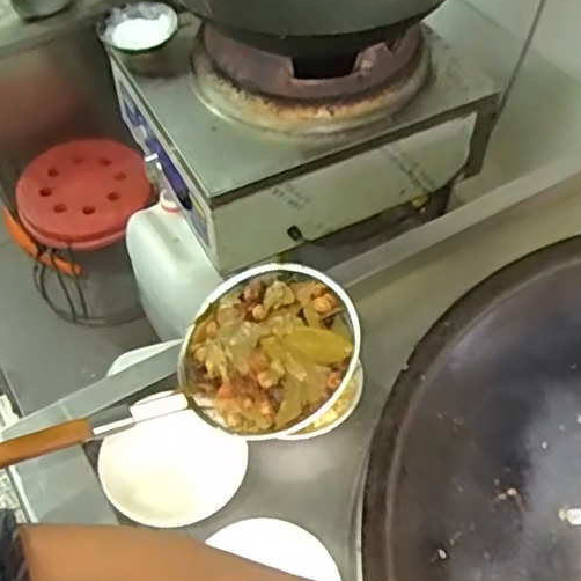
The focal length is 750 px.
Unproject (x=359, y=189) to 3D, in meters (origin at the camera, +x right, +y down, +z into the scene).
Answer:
(0.118, -0.173, 1.301)

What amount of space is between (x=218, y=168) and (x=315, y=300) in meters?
0.57

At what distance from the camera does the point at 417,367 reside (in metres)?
0.81

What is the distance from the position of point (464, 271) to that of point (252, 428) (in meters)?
0.40

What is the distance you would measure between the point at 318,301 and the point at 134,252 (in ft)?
3.00

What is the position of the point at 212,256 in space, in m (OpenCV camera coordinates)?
(-0.135, -0.059, 1.304)

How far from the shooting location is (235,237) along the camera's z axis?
1.25 m

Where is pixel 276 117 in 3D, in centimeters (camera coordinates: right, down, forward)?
(-2.3, -27.8, 121.7)

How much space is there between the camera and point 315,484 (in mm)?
865

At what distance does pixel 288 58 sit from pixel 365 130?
171 millimetres

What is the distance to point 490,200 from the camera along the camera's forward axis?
995mm

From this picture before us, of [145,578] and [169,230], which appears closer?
[145,578]

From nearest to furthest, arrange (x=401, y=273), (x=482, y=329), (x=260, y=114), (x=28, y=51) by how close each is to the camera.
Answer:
(x=482, y=329)
(x=401, y=273)
(x=260, y=114)
(x=28, y=51)

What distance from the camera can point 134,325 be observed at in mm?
1880

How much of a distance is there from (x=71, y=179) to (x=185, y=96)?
1.829 feet

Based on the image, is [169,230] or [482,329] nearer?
[482,329]

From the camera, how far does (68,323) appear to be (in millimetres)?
1963

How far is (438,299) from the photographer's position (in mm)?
995

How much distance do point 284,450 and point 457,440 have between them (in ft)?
0.64

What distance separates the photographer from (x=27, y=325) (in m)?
1.97

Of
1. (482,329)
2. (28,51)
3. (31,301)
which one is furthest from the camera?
(31,301)

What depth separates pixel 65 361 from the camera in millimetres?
1875

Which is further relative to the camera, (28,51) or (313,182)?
(28,51)
